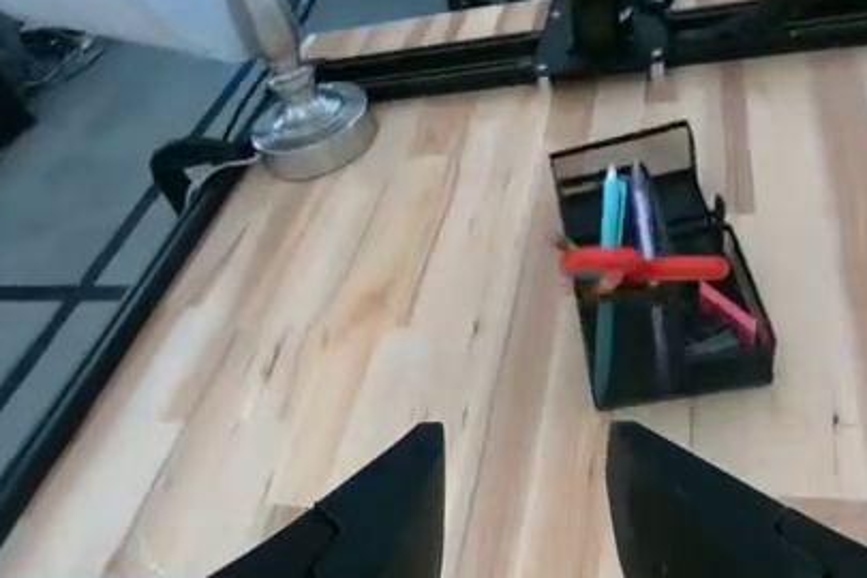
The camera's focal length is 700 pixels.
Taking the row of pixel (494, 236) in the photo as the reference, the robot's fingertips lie below it.
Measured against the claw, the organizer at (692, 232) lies right.
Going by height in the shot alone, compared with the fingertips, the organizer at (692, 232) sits higher.
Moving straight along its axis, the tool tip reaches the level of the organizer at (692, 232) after 14in.
